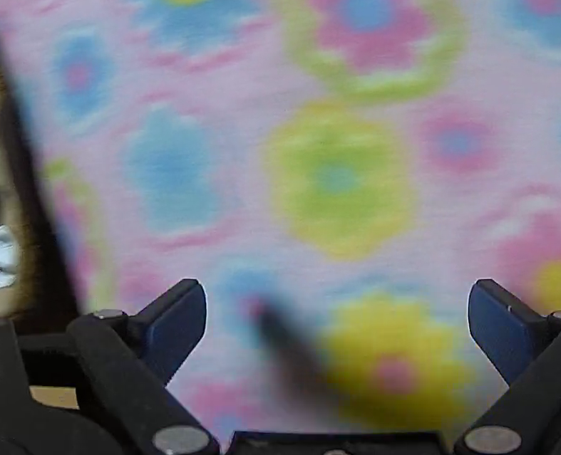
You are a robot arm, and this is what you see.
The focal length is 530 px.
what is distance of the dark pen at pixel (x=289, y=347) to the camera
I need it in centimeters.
18.8

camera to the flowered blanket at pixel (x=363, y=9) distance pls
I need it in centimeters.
19.6

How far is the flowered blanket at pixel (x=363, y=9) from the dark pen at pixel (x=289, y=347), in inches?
5.2

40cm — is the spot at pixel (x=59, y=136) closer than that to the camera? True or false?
true

